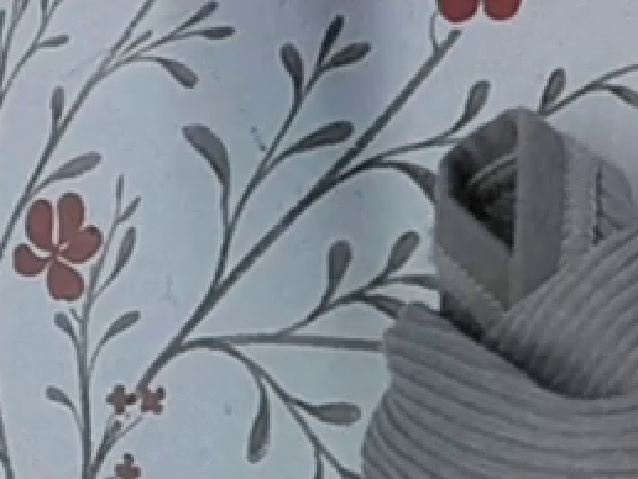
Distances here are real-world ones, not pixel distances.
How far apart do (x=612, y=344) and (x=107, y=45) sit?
0.098 m

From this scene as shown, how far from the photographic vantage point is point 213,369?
0.119 m

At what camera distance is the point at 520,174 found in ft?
0.274

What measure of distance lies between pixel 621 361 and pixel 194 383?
0.233 ft

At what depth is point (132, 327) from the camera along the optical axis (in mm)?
123

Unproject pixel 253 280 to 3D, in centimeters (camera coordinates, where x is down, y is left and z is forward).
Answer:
(0.6, 0.9, 12.1)

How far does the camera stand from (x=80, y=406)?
0.402 ft

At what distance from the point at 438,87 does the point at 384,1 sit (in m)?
0.017

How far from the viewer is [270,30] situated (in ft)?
0.418

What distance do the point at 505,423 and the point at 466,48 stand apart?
0.069 metres

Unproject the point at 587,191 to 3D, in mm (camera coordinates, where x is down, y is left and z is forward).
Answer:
(-5, -26, 80)

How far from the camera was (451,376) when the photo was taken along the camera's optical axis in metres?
0.074

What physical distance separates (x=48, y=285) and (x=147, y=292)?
17 mm

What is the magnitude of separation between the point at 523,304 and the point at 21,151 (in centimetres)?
9.2

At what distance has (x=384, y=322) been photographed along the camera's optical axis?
0.116m

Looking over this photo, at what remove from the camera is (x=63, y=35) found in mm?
135

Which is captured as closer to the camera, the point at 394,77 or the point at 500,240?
the point at 500,240

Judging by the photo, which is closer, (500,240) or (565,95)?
(500,240)

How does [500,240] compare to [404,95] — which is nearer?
[500,240]

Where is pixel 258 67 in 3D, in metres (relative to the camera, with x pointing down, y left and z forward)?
(-0.026, 0.010, 0.127)

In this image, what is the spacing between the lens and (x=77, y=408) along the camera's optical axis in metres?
0.123
